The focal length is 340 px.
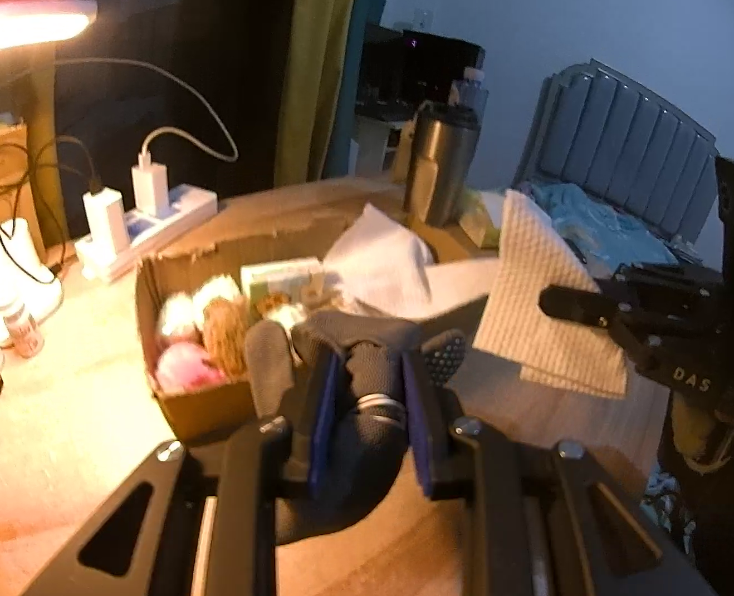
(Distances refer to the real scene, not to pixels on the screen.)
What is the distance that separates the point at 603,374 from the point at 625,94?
222.1 centimetres

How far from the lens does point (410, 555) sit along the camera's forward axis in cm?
15.8

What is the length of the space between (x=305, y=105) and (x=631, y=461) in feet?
3.288

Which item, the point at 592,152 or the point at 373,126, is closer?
the point at 373,126

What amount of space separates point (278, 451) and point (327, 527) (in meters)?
0.037

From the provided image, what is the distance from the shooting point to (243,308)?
0.211m

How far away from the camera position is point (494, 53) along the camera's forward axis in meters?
1.528

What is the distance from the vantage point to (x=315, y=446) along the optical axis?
7.8 centimetres

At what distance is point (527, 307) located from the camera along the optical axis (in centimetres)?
17.6

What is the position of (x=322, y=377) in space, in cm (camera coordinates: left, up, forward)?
(1.4, -2.5, 10.3)

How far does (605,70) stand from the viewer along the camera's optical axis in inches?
51.63

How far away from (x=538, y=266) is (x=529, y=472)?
125 millimetres

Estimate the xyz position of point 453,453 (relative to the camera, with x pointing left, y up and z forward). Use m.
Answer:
(-0.021, -0.038, 0.076)

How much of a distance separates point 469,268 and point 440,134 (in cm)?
21.2

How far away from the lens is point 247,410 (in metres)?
0.191

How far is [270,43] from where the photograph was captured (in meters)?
0.706

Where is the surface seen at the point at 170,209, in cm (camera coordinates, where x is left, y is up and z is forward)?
(23.7, 10.4, 35.3)

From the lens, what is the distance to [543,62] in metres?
1.457

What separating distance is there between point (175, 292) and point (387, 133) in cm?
109.4

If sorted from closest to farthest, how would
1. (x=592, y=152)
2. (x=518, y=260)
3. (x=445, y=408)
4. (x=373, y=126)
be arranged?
(x=445, y=408) < (x=518, y=260) < (x=373, y=126) < (x=592, y=152)

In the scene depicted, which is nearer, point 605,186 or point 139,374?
point 139,374

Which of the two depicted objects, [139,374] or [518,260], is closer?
[518,260]

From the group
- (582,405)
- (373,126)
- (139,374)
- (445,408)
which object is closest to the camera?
(445,408)
